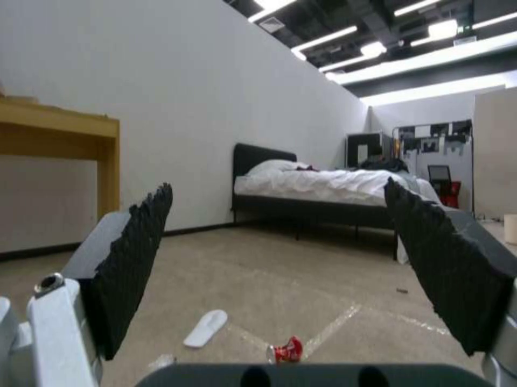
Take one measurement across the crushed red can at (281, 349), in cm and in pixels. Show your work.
Real span ~ 12.4 cm
Endpoints: (266, 351), (302, 348)
Span in pixels = sqrt((302 - 266)**2 + (351 - 348)**2) = 36 px
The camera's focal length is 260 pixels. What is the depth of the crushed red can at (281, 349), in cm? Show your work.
Distance = focal length * real span / span in pixels = 260 * 12.4 / 36 = 89.6 cm
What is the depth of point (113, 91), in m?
2.256
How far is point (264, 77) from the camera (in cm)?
376.6
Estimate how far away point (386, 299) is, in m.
1.375
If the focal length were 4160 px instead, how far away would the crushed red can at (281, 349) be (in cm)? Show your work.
Distance = focal length * real span / span in pixels = 4160 * 12.4 / 36 = 1432.9 cm
